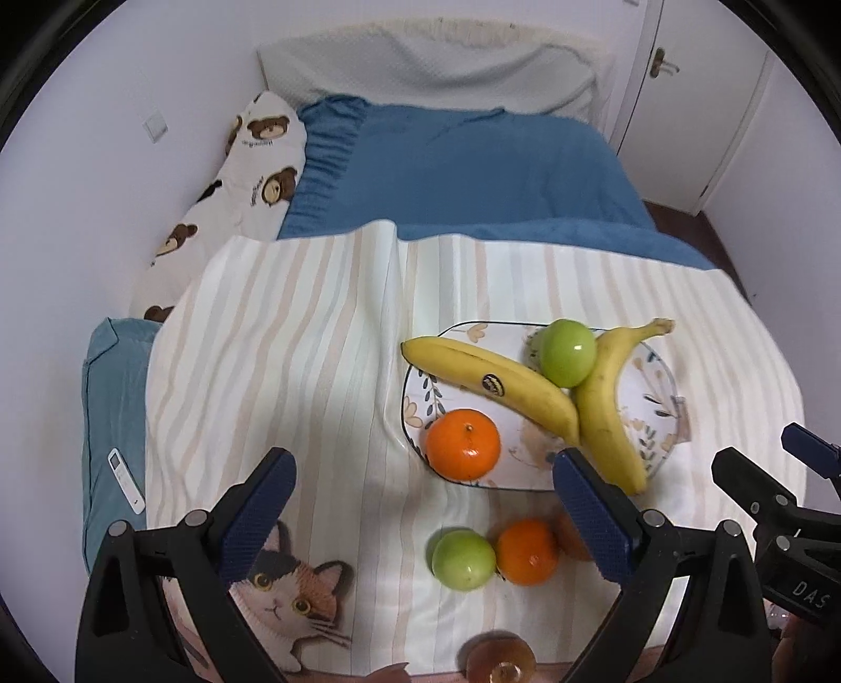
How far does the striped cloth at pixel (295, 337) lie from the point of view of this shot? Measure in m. 0.308
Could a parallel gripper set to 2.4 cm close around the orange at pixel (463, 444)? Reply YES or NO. NO
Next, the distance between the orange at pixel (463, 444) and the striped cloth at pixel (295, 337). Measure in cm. 19.4
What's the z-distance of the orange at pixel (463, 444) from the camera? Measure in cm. 23.7
